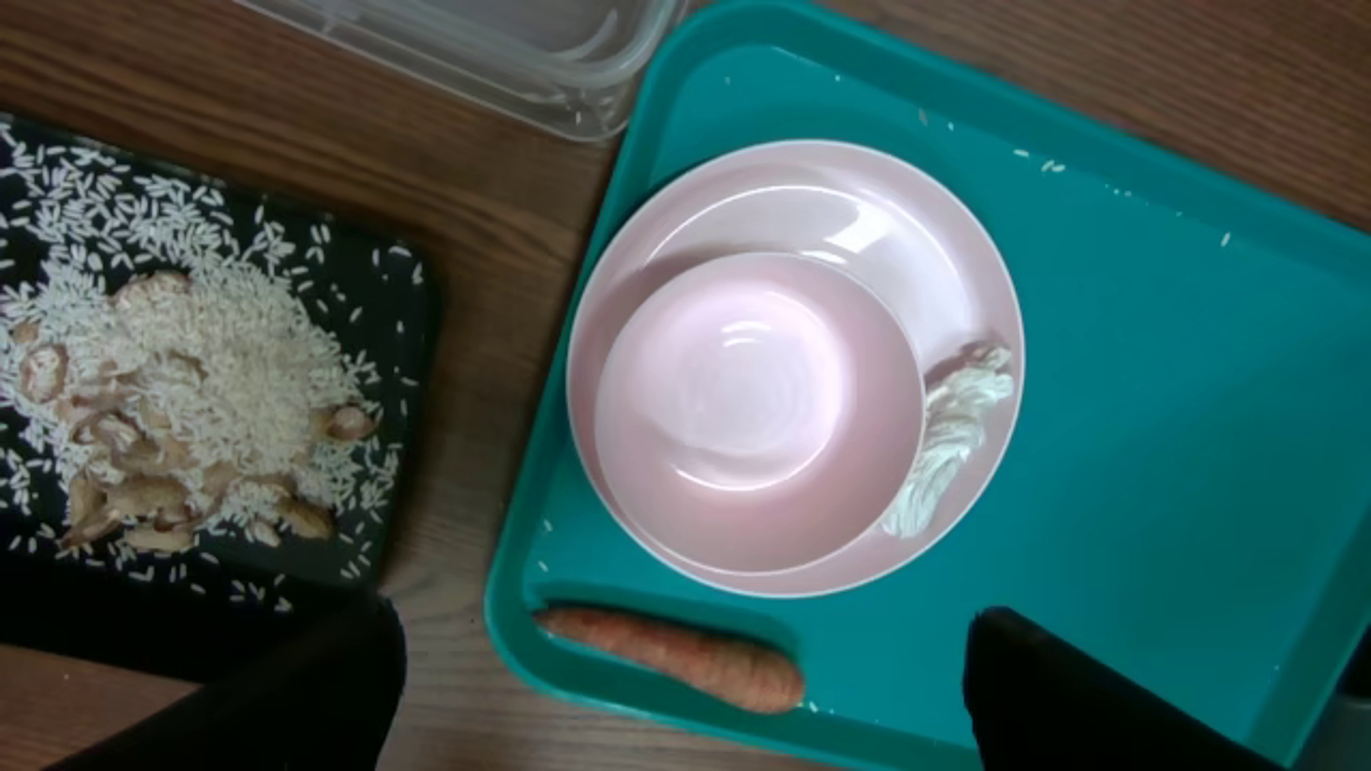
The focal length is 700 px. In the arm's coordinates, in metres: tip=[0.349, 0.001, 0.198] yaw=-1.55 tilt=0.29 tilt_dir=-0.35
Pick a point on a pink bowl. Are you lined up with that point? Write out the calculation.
Pink bowl: pixel (759, 399)
Where the gripper would land: (633, 383)
Gap right in the picture ≈ 0.052 m
Gap up in the picture ≈ -0.008 m
Picture right, in the arm's axes = (cos(yaw), sin(yaw)) = (cos(-1.55), sin(-1.55)) = (0.021, -1.000)
Picture up, in the arm's axes = (-sin(yaw), cos(yaw)) = (1.000, 0.021)
Move = gap right * picture right + gap up * picture up = 0.052 * (0.021, -1.000) + (-0.008) * (1.000, 0.021) = (-0.007, -0.052) m
Goal = tip + move = (0.349, 0.001) + (-0.007, -0.052) = (0.342, -0.051) m
Distance to move = sqrt((-0.007)^2 + (-0.052)^2) = 0.052 m
Lined up (within 0.02 m)? 0.052 >= 0.02, so no
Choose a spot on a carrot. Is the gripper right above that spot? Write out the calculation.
Carrot: pixel (731, 667)
Where the gripper would land: (633, 383)
Gap right in the picture ≈ 0.041 m
Gap up in the picture ≈ -0.125 m
Picture right, in the arm's axes = (cos(yaw), sin(yaw)) = (cos(-1.55), sin(-1.55)) = (0.021, -1.000)
Picture up, in the arm's axes = (-sin(yaw), cos(yaw)) = (1.000, 0.021)
Move = gap right * picture right + gap up * picture up = 0.041 * (0.021, -1.000) + (-0.125) * (1.000, 0.021) = (-0.124, -0.044) m
Goal = tip + move = (0.349, 0.001) + (-0.124, -0.044) = (0.225, -0.043) m
Distance to move = sqrt((-0.124)^2 + (-0.044)^2) = 0.132 m
Lined up (within 0.02 m)? 0.132 >= 0.02, so no
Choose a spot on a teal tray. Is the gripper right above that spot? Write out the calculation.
Teal tray: pixel (1164, 532)
Where the gripper would land: (633, 383)
Gap right in the picture ≈ 0.254 m
Gap up in the picture ≈ -0.076 m
Picture right, in the arm's axes = (cos(yaw), sin(yaw)) = (cos(-1.55), sin(-1.55)) = (0.021, -1.000)
Picture up, in the arm's axes = (-sin(yaw), cos(yaw)) = (1.000, 0.021)
Move = gap right * picture right + gap up * picture up = 0.254 * (0.021, -1.000) + (-0.076) * (1.000, 0.021) = (-0.071, -0.256) m
Goal = tip + move = (0.349, 0.001) + (-0.071, -0.256) = (0.278, -0.255) m
Distance to move = sqrt((-0.071)^2 + (-0.256)^2) = 0.266 m
Lined up (within 0.02 m)? 0.266 >= 0.02, so no
